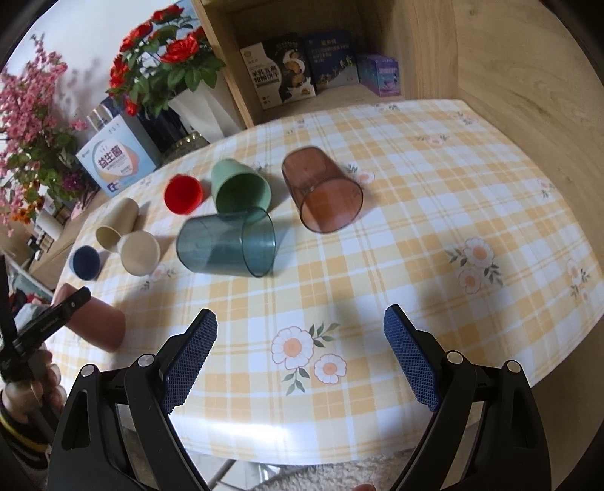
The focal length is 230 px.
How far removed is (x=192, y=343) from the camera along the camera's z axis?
0.085 metres

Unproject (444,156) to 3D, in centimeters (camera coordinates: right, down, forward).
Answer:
(22.6, -14.6, 28.9)

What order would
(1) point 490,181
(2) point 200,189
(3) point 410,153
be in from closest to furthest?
(1) point 490,181, (3) point 410,153, (2) point 200,189

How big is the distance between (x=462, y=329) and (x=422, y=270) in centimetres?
7.1

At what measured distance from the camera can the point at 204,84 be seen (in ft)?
1.254

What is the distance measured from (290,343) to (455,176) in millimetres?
299

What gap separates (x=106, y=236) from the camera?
34.7cm

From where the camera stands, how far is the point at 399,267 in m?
0.212

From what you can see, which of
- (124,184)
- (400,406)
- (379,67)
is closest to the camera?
(400,406)

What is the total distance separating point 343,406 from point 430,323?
0.333ft

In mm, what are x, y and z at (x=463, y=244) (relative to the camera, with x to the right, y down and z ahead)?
(176, -7, 205)

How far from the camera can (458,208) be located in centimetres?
23.1

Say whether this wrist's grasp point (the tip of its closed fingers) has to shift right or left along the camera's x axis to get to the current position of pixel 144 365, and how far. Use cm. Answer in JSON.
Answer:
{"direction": "left", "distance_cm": 5.7}

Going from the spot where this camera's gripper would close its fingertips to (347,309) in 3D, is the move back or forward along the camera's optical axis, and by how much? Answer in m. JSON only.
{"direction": "forward", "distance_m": 0.074}

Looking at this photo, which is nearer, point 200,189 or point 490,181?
point 490,181

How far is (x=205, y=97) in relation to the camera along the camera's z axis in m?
0.411

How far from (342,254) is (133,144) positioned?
2.321 feet

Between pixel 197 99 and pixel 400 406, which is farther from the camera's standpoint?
pixel 197 99

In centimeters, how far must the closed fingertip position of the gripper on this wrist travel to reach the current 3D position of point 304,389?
8.9

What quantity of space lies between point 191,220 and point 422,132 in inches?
15.72

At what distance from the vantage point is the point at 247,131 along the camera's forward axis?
1.568 feet

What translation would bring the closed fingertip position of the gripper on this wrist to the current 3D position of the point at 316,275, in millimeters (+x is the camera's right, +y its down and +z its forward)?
(17, -12, 102)

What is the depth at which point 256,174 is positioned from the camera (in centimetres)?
25.9

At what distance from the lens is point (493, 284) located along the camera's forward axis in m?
0.169

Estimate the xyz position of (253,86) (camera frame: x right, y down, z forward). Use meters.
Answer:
(-0.130, -0.474, 0.547)

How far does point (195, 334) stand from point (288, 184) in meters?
0.206
